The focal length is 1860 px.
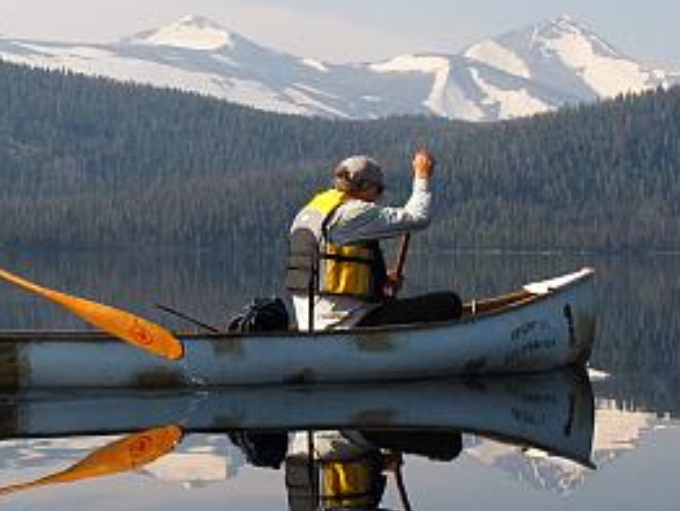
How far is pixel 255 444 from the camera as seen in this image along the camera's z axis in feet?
55.4

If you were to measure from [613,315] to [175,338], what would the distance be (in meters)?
28.2

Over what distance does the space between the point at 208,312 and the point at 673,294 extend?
992 inches

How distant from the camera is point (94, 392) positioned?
2041 centimetres

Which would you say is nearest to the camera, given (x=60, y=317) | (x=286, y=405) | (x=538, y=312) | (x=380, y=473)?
(x=380, y=473)

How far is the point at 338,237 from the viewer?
20456mm

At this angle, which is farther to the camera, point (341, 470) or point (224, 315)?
point (224, 315)

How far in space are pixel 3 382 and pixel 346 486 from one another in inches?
264

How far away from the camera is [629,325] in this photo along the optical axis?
41.8 meters

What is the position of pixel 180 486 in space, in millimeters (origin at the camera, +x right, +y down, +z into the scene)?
(-1216, 1760, 14240)

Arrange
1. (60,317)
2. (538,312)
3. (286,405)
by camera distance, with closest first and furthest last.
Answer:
(286,405) < (538,312) < (60,317)

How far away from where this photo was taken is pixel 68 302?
21.0 meters

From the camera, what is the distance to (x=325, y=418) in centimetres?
1875

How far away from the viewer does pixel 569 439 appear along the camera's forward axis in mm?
18290

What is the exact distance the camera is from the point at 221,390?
20764 mm

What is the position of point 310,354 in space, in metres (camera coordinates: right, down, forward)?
(-0.34, 1.10, 20.90)

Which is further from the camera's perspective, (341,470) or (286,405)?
(286,405)

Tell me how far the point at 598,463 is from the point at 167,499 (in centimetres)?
456

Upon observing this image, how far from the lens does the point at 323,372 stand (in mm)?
21131

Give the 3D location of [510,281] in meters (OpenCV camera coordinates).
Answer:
(6.64, 1.00, 74.27)

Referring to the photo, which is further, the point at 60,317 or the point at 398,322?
the point at 60,317

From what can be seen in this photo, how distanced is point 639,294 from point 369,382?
4468 centimetres

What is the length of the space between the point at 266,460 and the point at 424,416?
3783 mm
